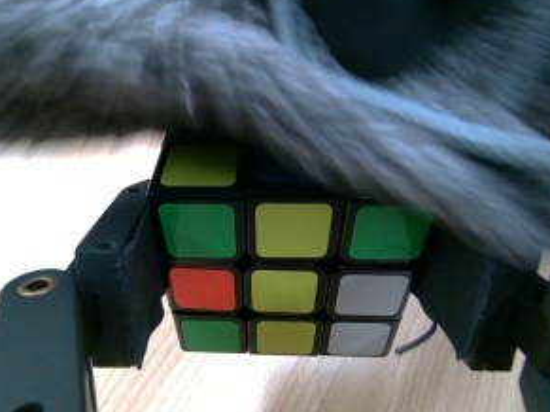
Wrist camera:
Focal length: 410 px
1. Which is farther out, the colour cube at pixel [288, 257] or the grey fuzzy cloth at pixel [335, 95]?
The colour cube.
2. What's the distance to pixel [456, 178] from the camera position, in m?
0.069 meters.
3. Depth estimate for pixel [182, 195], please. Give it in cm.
8.2 centimeters.
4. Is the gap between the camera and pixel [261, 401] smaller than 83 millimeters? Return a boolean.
False
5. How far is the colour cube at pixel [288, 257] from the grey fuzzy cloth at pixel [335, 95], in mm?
37 millimeters.
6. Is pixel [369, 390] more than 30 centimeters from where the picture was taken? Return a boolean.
False
